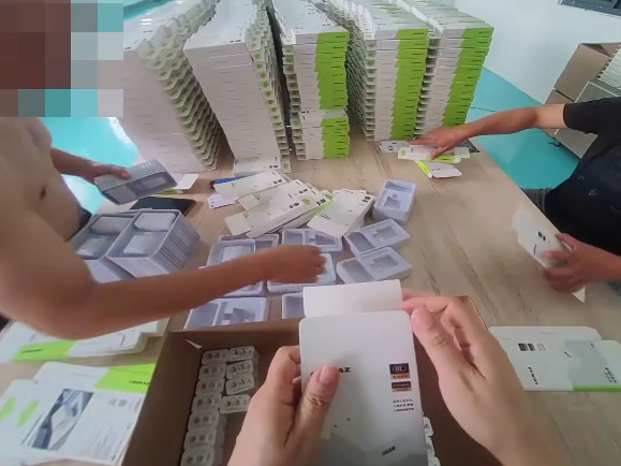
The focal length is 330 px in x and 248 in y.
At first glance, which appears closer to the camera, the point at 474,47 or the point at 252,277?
the point at 252,277

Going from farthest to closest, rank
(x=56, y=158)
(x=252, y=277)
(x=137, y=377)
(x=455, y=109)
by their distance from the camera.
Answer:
(x=455, y=109) > (x=56, y=158) > (x=137, y=377) > (x=252, y=277)

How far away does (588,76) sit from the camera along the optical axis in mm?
1631

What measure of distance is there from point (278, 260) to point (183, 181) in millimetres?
607

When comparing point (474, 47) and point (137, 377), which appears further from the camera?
point (474, 47)

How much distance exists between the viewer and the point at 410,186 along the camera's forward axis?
84.3cm

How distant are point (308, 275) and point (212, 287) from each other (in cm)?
15.8

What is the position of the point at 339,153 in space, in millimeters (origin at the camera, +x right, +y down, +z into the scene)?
(97, -336, 1029)

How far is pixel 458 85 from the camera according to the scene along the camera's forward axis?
0.889m

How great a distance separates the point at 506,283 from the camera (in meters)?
0.702

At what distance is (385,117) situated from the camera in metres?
1.029

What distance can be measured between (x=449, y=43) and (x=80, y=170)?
103.1 cm

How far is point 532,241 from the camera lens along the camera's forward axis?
60.8 cm

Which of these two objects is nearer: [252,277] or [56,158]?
[252,277]

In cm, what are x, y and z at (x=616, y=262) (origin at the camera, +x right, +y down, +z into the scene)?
(56.8, 7.5, 58.8)

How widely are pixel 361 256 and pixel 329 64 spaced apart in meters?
0.701

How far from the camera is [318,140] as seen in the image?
1000 mm

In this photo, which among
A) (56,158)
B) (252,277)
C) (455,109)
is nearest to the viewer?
(252,277)

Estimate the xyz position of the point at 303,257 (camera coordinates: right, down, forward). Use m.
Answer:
(-0.008, 0.049, 0.573)

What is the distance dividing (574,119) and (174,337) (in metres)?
1.216

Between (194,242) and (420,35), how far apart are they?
0.927m

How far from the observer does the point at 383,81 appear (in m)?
0.888

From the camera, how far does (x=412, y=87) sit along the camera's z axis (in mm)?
899
